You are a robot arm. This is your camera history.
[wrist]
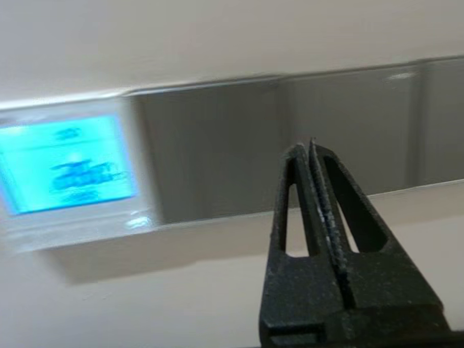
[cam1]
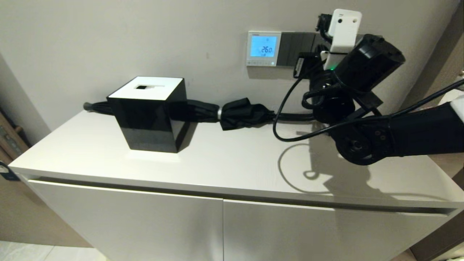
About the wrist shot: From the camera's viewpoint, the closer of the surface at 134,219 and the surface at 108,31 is the surface at 108,31.
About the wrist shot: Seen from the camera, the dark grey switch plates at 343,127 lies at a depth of 20.5 cm.
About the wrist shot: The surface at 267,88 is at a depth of 19.2 cm.
